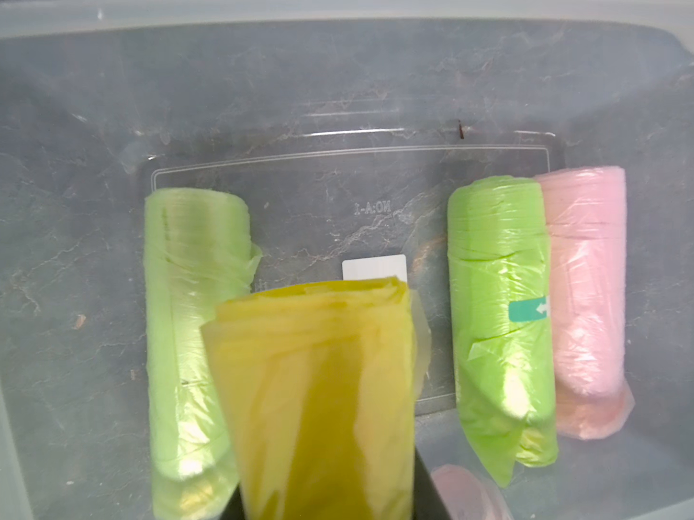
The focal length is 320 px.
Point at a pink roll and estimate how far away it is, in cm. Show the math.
Position in the image: (584, 298)
Edge pixels: (580, 168), (602, 438)
Size in the image = √((602 − 580)² + (438 − 168)²) = 271 px
True size ≈ 14.1 cm
Distance = focal length × true size ÷ size in the image = 320 × 14.1 ÷ 271 = 16.6 cm
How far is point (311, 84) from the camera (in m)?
0.183
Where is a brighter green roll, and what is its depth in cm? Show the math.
Position in the image: (500, 323)
Edge pixels: (496, 176), (507, 485)
Size in the image = √((507 − 496)² + (485 − 176)²) = 309 px
True size ≈ 15.4 cm
Distance = focal length × true size ÷ size in the image = 320 × 15.4 ÷ 309 = 15.9 cm
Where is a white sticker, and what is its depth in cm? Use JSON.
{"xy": [373, 263], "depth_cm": 19.9}
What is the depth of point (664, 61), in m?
0.216
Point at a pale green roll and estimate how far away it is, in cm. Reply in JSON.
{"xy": [186, 347], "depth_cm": 13.9}
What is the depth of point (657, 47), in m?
0.214
